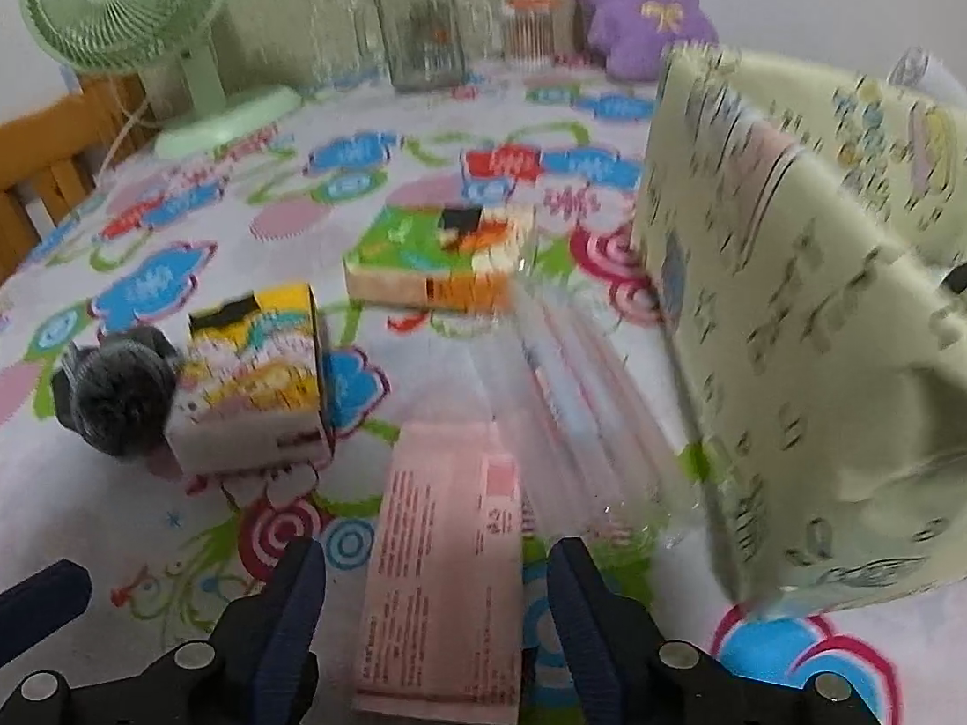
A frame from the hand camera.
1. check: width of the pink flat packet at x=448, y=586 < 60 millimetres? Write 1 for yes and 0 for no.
1
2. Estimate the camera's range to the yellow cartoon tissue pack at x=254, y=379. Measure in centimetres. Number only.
17.0
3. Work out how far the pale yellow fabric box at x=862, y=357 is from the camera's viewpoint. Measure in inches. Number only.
2.5
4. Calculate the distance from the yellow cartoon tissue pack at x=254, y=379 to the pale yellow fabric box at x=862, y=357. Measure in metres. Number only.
0.163
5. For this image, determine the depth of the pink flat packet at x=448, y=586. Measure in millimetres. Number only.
132
